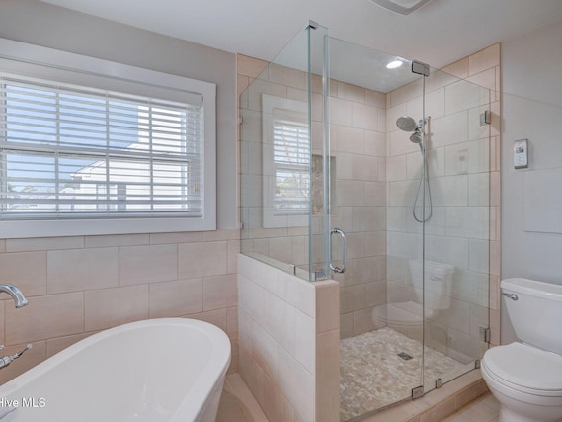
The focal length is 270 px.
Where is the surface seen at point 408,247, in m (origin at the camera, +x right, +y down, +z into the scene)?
(1.09, 0.31, 2.38)

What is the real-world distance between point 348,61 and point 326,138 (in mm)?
805

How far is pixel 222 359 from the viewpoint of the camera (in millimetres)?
1297

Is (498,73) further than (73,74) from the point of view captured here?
Yes

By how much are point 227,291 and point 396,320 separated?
147 centimetres

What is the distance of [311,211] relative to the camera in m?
1.43

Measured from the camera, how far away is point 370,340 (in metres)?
2.29

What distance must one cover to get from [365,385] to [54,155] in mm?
2450

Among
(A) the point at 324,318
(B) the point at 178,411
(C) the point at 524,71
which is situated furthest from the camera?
(C) the point at 524,71

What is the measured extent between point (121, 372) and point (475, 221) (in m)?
2.64

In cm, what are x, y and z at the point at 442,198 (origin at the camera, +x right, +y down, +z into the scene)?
(133, -11, 230)

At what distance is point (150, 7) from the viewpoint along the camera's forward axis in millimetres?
1577

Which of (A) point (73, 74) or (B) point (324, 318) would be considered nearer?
(B) point (324, 318)

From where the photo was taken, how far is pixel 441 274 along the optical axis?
2.29m

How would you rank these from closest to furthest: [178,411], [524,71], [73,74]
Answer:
1. [178,411]
2. [73,74]
3. [524,71]

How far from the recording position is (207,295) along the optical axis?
78.8 inches

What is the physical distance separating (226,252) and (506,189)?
210 centimetres

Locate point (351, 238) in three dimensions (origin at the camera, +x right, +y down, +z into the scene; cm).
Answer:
(58, 23, 231)

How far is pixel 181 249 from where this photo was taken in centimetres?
191

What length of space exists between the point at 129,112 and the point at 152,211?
0.68m

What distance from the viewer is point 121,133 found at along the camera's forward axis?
5.73 ft

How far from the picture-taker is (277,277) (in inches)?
61.6

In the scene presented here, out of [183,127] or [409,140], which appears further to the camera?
[409,140]
